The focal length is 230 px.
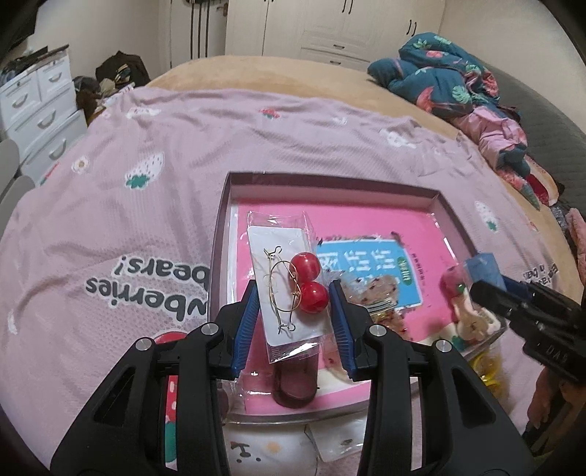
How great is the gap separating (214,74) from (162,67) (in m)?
2.616

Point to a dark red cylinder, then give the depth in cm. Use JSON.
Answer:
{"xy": [295, 385], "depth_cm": 12.7}

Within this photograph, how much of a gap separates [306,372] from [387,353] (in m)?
0.095

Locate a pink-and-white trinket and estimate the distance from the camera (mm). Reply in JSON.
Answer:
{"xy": [462, 304], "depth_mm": 190}

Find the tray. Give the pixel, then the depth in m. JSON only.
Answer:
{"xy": [330, 179], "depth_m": 0.256}

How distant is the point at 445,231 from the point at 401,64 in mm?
1175

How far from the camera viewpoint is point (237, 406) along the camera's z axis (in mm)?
122

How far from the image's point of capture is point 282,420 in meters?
0.102

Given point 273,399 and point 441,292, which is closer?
point 273,399

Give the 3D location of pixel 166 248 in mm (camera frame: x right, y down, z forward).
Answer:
(-121, 14, 193)

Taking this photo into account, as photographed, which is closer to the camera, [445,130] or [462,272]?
[462,272]

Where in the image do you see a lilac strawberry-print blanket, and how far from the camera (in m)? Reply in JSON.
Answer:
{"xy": [128, 205], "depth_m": 0.214}

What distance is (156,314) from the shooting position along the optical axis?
15.7 cm

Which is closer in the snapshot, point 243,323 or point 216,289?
point 243,323

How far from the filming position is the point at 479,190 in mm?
376

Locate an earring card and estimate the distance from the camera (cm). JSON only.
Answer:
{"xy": [284, 282], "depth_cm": 11.5}

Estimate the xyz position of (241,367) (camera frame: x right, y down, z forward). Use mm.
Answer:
(-18, 48, 69)

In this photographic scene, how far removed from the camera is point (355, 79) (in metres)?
0.970

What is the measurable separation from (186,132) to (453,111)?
111.1cm

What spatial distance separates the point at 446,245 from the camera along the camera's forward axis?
0.878 ft

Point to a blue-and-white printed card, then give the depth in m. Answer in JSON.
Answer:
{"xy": [370, 267], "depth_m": 0.222}

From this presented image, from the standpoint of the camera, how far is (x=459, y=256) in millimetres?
249

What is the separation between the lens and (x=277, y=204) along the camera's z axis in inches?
10.21
